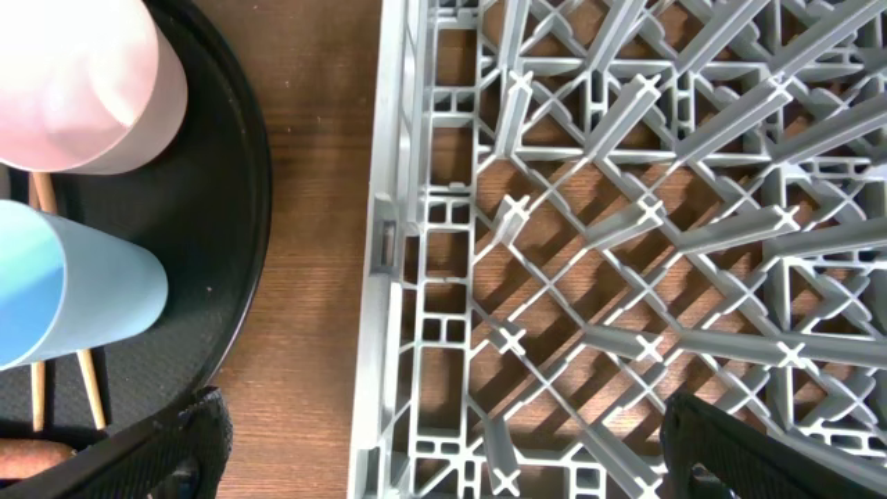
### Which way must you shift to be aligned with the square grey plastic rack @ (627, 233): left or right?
right

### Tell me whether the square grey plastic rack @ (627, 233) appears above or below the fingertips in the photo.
above

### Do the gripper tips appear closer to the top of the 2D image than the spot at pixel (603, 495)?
yes

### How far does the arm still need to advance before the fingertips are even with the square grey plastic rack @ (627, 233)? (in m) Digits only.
0.112

